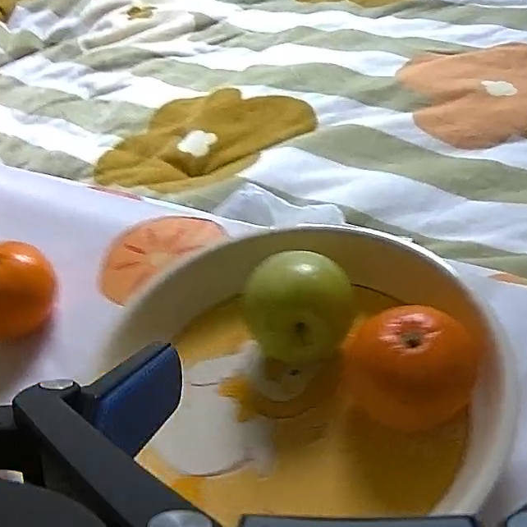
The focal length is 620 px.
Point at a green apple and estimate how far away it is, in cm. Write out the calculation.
Location: (296, 301)
Endpoints: (280, 360), (315, 253)
Size in pixels = sqrt((315 - 280)**2 + (360 - 253)**2) = 113 px
Actual size ~ 5.4 cm
Distance from the camera = focal length * actual size / size in pixels = 620 * 5.4 / 113 = 29.6 cm
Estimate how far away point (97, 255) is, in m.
0.376
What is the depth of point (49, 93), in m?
0.959
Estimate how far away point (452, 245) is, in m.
0.615
